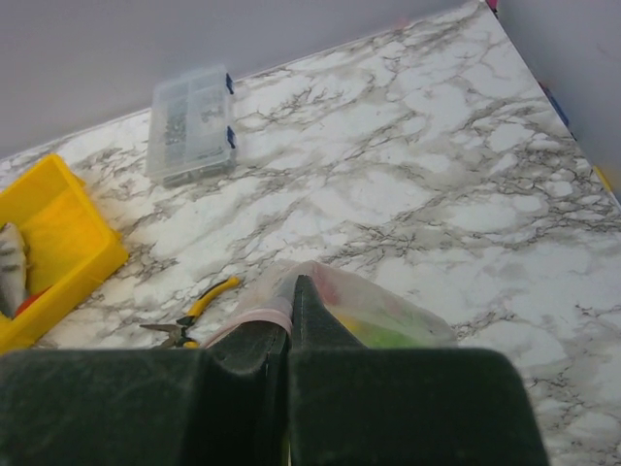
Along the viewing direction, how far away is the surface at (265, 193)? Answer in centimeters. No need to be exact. 56 centimeters.
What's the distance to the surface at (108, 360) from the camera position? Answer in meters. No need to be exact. 0.03 meters.
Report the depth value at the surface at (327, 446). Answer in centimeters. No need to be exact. 3 centimeters.
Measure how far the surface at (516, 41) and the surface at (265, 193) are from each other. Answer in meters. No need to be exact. 0.47 meters.
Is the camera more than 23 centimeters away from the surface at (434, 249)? Yep.
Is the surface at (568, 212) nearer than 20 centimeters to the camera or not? Nope.
